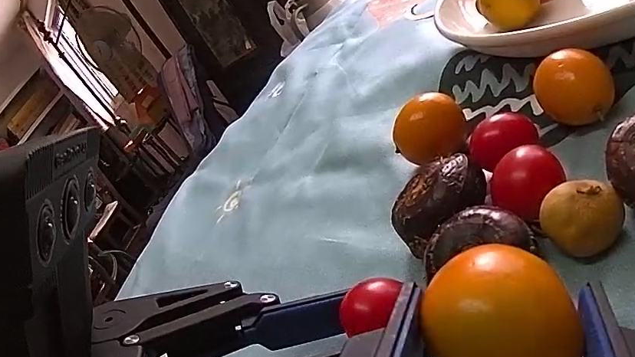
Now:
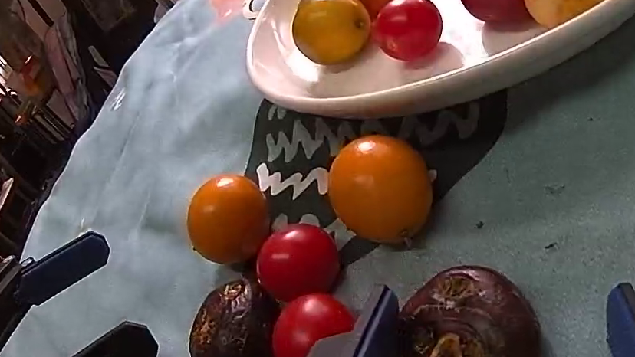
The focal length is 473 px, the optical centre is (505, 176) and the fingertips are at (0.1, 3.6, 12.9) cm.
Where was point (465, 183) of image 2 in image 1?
out of view
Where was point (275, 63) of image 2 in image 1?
[463, 26]
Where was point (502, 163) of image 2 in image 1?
out of view
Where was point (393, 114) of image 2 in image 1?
[577, 44]
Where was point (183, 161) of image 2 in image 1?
[363, 117]
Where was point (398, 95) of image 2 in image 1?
[587, 21]
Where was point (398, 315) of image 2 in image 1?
[612, 141]
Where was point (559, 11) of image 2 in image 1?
out of view
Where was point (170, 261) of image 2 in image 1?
[354, 184]
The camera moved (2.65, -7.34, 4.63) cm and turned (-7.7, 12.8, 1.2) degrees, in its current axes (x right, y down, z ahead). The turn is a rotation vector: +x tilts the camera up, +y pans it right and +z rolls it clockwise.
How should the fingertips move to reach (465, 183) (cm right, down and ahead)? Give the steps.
Same point in image 1: out of view, so can't triangulate
Depth ≈ 17.0 cm
Right of the camera = (x - centre x) × depth / focal length = (465 - 505) × 17.0 / 473 = -1.4 cm
Down from the camera = (y - centre y) × depth / focal length = (183 - 176) × 17.0 / 473 = 0.3 cm
Offset = (right, down, depth) - fingertips = (-1.4, 0.3, 17.0) - (0.1, 3.6, 12.9) = (-1.5, -3.3, 4.1) cm
Would the fingertips close on that exact spot? no
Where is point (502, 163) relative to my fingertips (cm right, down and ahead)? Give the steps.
Same point in image 1: out of view, so can't triangulate
Depth ≈ 16.9 cm
Right of the camera = (x - centre x) × depth / focal length = (502 - 505) × 16.9 / 473 = -0.1 cm
Down from the camera = (y - centre y) × depth / focal length = (163 - 176) × 16.9 / 473 = -0.5 cm
Offset = (right, down, depth) - fingertips = (-0.1, -0.5, 16.9) - (0.1, 3.6, 12.9) = (-0.2, -4.1, 4.0) cm
Would the fingertips close on that exact spot? no
